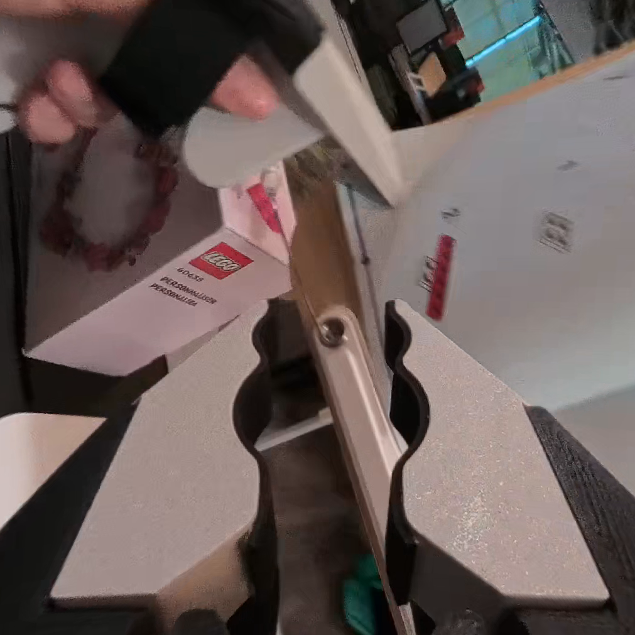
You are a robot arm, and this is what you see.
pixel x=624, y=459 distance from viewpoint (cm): 15.5
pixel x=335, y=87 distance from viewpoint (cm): 15.9
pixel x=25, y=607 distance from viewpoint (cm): 6.1
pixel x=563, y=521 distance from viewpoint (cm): 7.0
